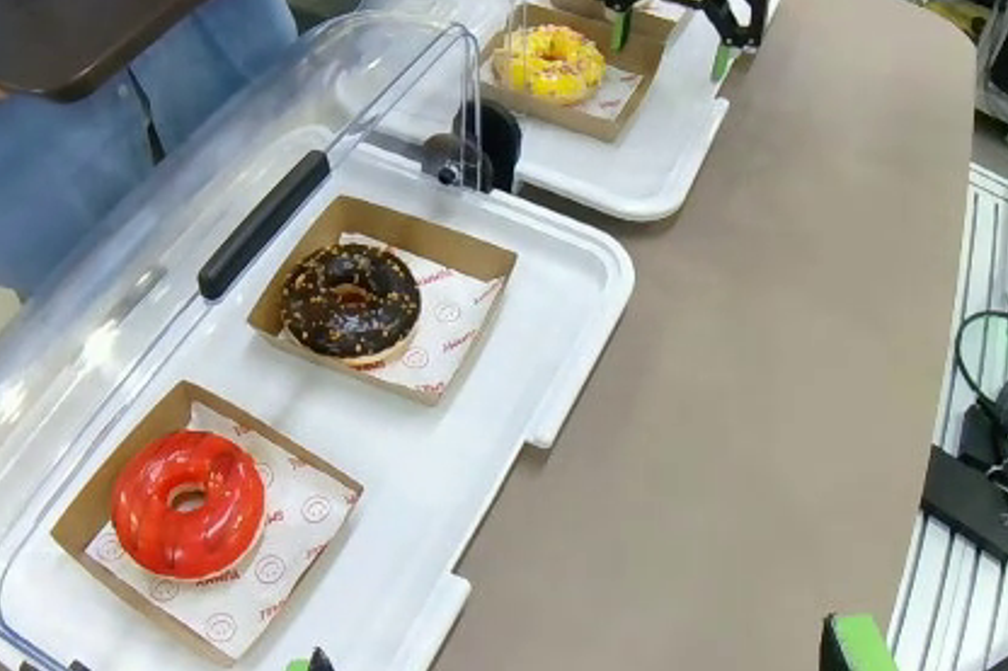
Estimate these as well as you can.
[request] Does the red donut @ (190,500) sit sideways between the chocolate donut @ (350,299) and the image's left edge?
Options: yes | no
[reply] yes
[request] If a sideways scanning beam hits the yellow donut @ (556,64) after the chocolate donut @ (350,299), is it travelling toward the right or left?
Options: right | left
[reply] right
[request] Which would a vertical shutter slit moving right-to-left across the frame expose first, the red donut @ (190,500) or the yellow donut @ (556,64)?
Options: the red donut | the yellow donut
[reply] the yellow donut
